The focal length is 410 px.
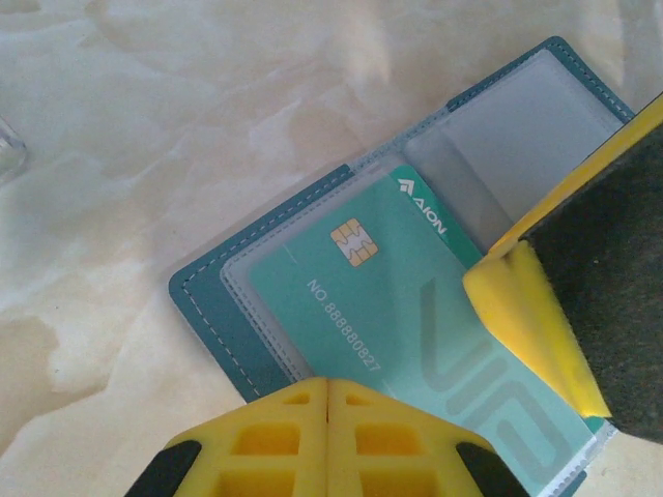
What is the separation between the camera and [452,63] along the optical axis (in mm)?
141

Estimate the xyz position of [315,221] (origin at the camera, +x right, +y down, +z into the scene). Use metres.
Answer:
(-0.002, -0.008, 0.108)

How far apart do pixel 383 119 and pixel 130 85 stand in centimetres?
7.6

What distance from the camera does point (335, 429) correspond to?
6.8 cm

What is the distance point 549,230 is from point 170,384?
0.09 meters

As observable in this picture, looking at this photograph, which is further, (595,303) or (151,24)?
(151,24)

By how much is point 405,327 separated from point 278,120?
0.07 metres

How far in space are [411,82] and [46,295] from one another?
0.12m

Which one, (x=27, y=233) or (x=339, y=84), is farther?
(x=339, y=84)

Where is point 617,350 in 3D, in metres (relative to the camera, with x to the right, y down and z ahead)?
(0.045, 0.015, 0.062)

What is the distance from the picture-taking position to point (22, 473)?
8.7 centimetres

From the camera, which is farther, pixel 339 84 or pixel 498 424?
pixel 339 84

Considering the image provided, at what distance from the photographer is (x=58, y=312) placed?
0.10 metres

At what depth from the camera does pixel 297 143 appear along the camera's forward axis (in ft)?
0.40

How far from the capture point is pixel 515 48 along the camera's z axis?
149 mm

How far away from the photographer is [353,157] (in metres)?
0.12

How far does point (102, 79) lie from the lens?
11.6 cm
